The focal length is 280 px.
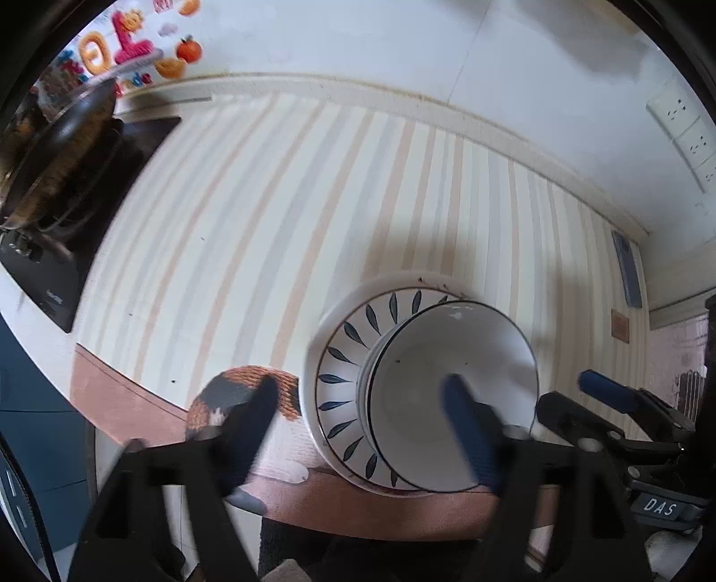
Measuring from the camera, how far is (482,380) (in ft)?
0.568

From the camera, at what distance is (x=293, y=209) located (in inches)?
11.60

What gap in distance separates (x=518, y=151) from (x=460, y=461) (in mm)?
443

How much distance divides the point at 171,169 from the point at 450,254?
40.6 cm

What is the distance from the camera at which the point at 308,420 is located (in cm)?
20.1

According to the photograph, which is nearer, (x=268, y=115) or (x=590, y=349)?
(x=590, y=349)

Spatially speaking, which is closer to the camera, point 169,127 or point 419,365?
point 419,365

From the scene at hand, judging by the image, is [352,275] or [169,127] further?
[169,127]

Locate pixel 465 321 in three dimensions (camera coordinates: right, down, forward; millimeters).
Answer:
(64, 11, 158)

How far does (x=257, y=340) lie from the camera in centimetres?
25.6

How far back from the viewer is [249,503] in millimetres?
210

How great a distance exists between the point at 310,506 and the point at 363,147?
432 mm

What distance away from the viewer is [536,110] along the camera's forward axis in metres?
0.263

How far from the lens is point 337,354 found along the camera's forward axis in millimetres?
222

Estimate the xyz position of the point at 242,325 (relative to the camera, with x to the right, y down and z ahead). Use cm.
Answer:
(-11.8, 2.2, 25.8)

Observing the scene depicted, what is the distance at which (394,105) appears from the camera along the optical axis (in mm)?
335

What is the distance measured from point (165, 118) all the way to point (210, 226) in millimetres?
318

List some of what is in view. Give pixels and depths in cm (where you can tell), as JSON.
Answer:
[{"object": "striped counter", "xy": [269, 202], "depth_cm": 29.4}, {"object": "pan", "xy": [58, 179]}]
